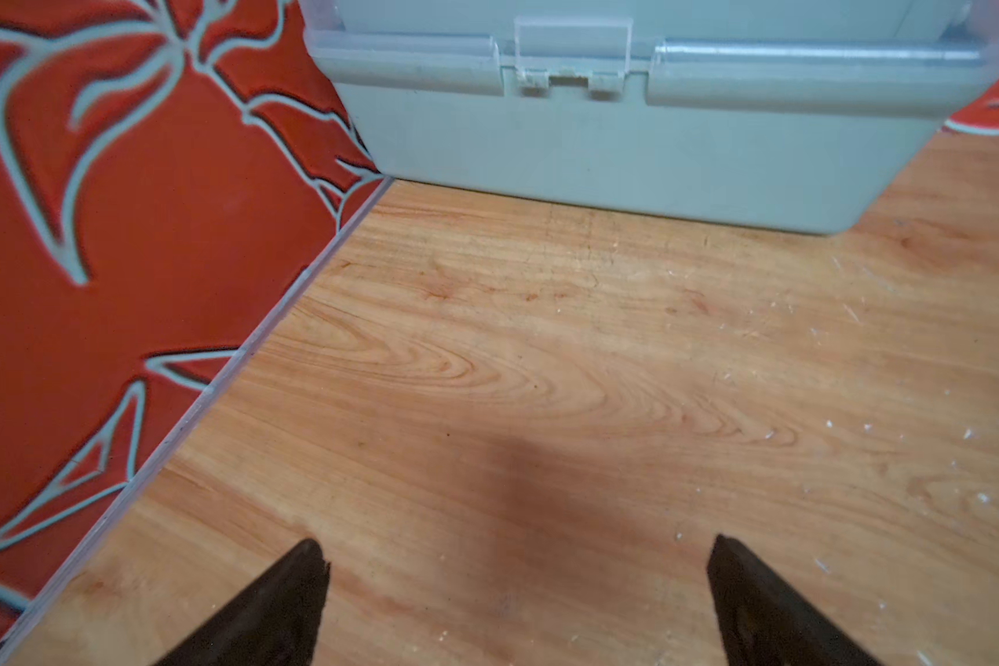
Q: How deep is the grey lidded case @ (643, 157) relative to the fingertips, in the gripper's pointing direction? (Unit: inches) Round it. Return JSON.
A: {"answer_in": 9}
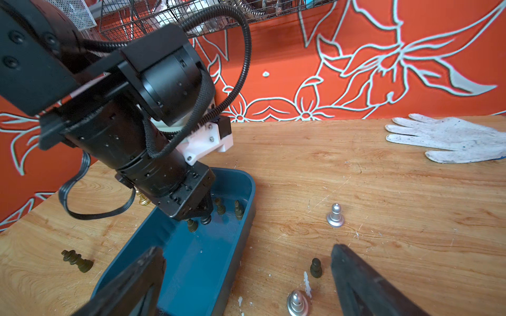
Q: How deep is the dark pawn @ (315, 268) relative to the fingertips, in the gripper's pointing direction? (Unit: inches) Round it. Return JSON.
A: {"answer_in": 3}
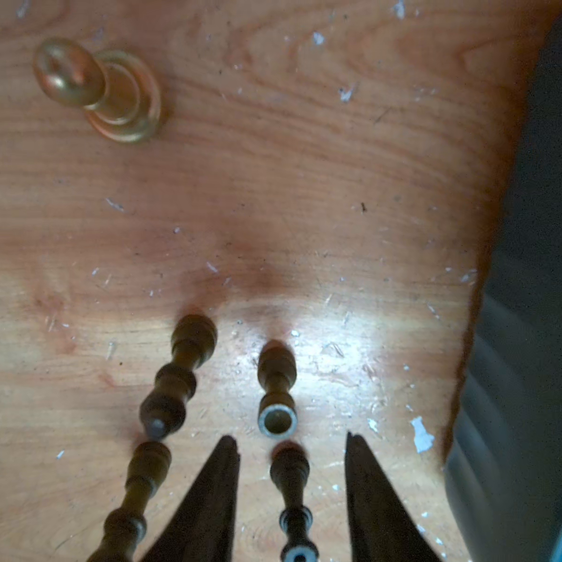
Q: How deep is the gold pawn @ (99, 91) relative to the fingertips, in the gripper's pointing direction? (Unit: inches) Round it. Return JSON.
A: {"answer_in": 1}
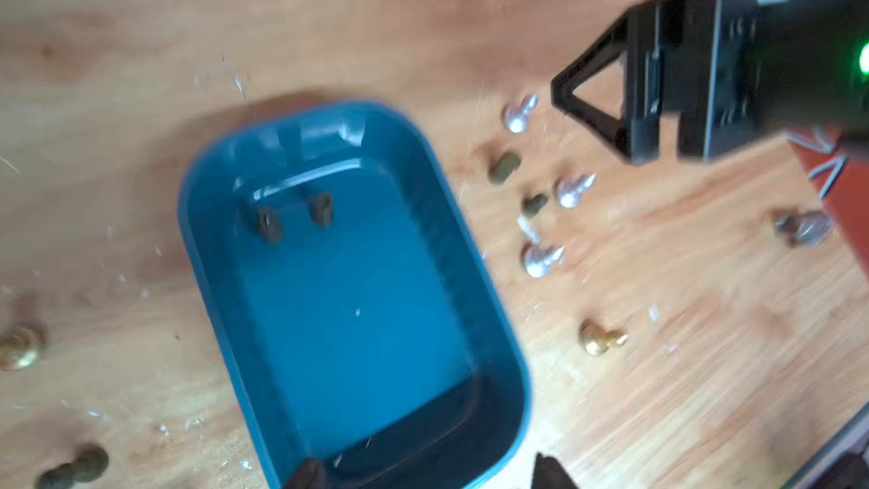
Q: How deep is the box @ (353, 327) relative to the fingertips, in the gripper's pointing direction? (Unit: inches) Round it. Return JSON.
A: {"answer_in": 7}
